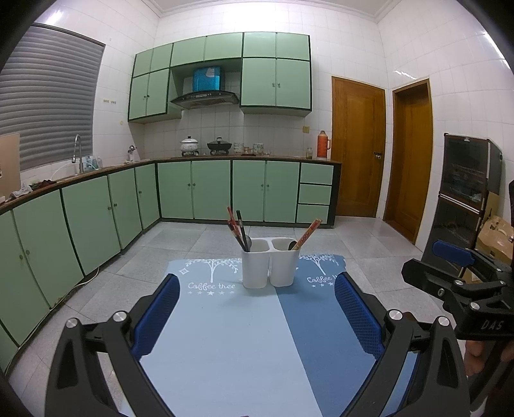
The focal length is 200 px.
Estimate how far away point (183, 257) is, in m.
1.58
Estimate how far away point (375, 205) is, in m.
2.67
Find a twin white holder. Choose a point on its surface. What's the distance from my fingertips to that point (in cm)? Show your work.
Where the fingertips would meet: pixel (256, 269), depth ≈ 13.1 cm
Twin white holder: pixel (268, 257), depth ≈ 48.4 cm
Forward = object depth − fingertip depth = 48.4 − 13.1 = 35.3 cm
Right of the fingertips ≈ 3.0 cm
Down from the fingertips ≈ 6.2 cm
Straight-line distance = √(forward² + right² + down²) = √(35.3² + 3.0² + 6.2²) = 36.0 cm
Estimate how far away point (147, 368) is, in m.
0.25
